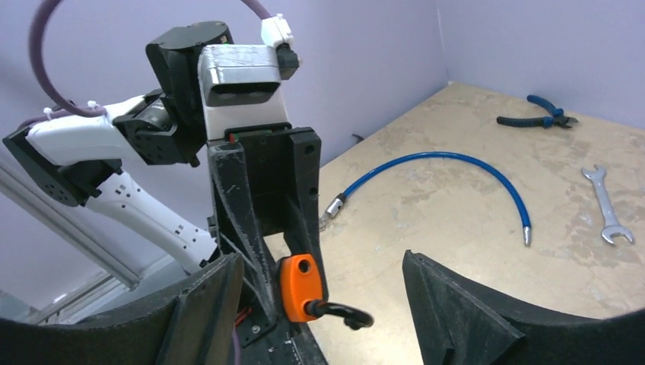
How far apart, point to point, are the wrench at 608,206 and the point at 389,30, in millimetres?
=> 619
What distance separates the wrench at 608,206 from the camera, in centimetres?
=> 51.7
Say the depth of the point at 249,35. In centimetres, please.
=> 71.1
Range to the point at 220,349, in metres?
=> 0.109
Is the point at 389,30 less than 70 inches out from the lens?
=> Yes
